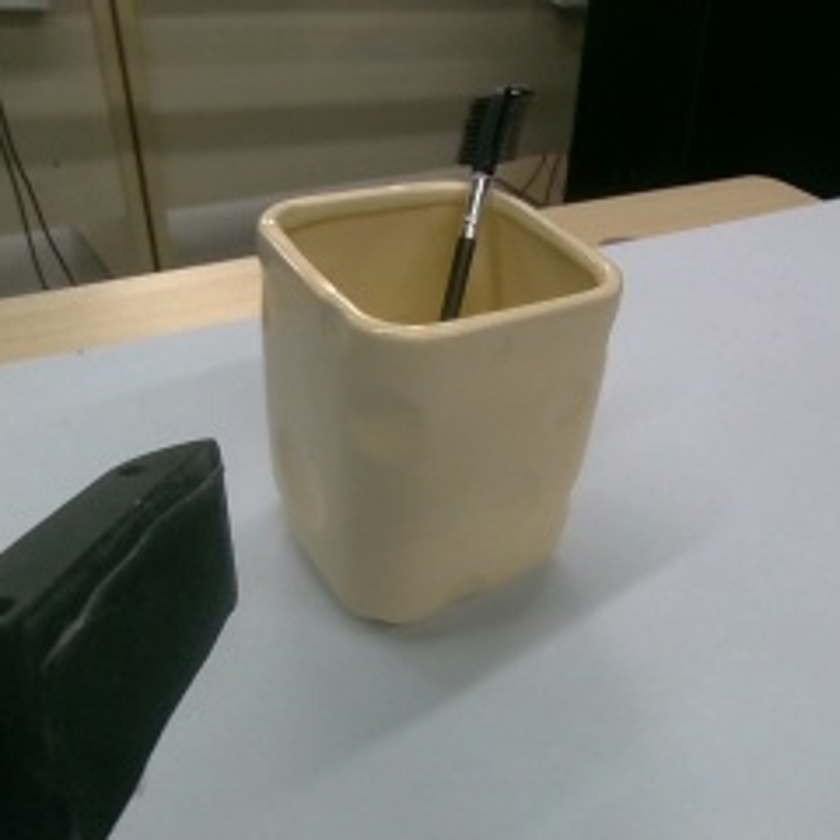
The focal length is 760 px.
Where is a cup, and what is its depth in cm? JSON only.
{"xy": [432, 411], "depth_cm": 18.0}
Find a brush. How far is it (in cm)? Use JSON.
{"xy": [491, 127], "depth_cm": 23.4}
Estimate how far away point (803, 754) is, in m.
0.219
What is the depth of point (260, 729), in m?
0.204
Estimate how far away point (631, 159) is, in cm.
144.5
